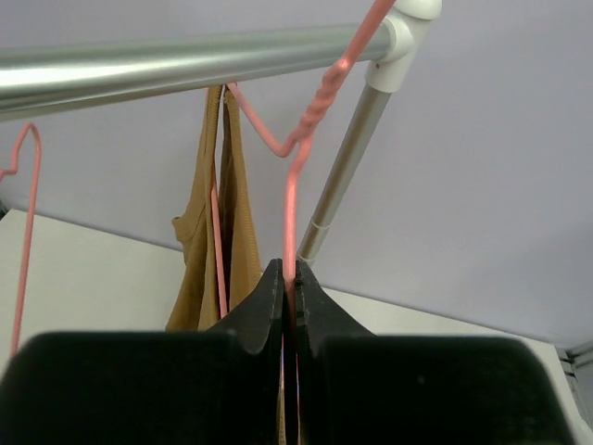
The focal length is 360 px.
Prompt: Camera-to-spot at pixel [424, 289] range? A rough figure will do.
Response: ~27 in

Prompt: Is the spot at pixel [255, 135] nearer to the camera than the spot at pixel [450, 389], or the other way round?
Response: The spot at pixel [450, 389]

Prompt: How far does the camera sit from the spot at pixel [139, 115]? A rough figure will do.
Response: ~18 in

Prompt: What is the distance between the spot at pixel [255, 135] and the spot at pixel [450, 389], measured point to point? A rough figure will do.
Response: ~18 in

